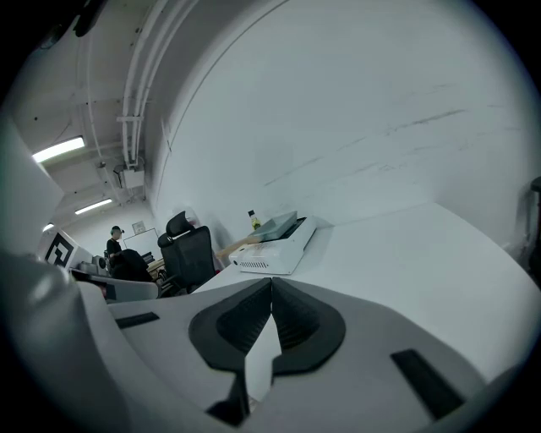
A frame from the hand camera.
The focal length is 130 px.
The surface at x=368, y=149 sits 37 cm from the camera.
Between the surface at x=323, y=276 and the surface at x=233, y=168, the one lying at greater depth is the surface at x=233, y=168.
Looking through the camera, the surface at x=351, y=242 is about 37 cm away.
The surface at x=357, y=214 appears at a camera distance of 47 cm.
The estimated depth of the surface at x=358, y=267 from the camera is 26 cm.
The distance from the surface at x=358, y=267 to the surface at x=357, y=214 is 29 cm.
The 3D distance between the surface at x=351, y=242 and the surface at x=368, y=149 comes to 34 cm.
